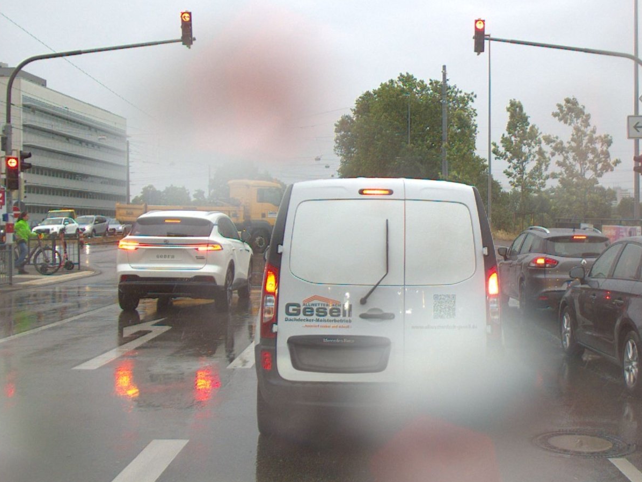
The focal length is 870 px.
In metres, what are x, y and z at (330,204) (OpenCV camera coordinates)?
(0.07, -0.24, 5.85)

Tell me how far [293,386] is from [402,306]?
87cm

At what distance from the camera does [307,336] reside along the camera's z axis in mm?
5802

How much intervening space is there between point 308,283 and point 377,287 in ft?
1.49

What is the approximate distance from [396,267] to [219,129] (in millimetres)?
9094

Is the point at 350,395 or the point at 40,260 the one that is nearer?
the point at 350,395

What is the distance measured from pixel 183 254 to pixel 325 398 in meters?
9.01

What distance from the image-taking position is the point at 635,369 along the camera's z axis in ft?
23.4

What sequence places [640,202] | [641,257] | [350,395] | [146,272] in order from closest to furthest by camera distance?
[350,395], [641,257], [146,272], [640,202]

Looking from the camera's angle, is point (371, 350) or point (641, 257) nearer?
point (371, 350)

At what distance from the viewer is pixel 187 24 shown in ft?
75.0

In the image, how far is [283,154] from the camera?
5765mm

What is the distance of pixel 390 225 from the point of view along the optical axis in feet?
18.9

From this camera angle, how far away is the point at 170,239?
14380mm

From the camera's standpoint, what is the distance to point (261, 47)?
19.5 feet

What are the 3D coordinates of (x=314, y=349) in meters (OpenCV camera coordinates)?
(-0.04, 0.69, 5.83)

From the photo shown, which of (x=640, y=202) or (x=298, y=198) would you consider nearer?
(x=298, y=198)

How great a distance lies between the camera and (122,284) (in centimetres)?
1451

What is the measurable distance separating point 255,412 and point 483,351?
156 centimetres

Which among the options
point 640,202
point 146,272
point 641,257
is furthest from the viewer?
point 640,202

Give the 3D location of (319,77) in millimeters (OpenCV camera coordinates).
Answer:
(-10, -1033, 5748)

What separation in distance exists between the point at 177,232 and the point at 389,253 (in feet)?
29.8

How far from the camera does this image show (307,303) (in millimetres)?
5808
